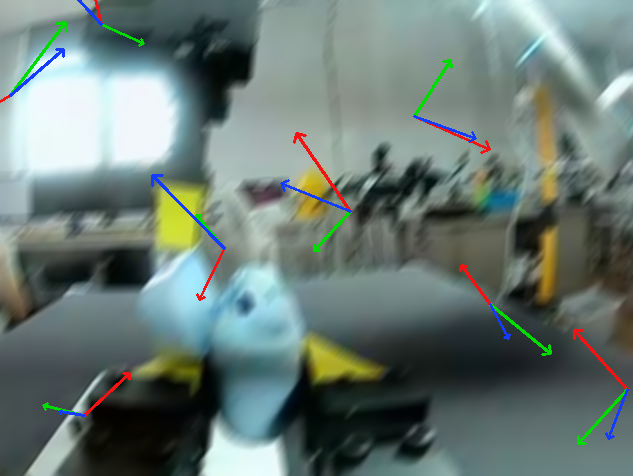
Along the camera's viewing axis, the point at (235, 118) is 2.63 metres out.
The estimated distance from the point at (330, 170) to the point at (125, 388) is 2.77 metres.
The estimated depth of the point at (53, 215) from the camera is 2.09 metres.
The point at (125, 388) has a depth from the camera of 0.08 metres.
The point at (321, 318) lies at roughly 0.49 metres from the camera.
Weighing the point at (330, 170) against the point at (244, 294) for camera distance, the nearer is the point at (244, 294).
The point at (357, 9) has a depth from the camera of 2.68 metres.
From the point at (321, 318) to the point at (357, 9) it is 2.94 metres.
